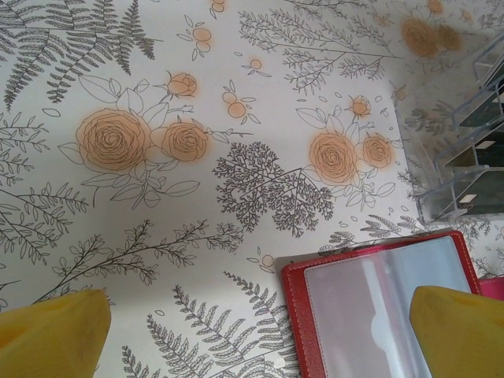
Give me the fingertip distance to the card holder at column 378, row 316. (in inches)

around 5.4 inches

